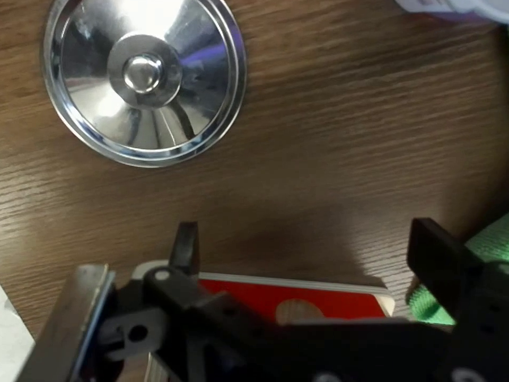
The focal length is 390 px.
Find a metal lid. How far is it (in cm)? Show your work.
Position in the image: (144, 64)
Endpoints: (45, 83), (245, 83)
Apparent span = 245 - 45 = 200 px
Real span ~ 10.2 cm
Distance = focal length * real span / apparent span = 390 * 10.2 / 200 = 19.9 cm
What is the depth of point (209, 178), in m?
0.223
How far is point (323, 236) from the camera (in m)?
0.238
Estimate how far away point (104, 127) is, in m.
0.208
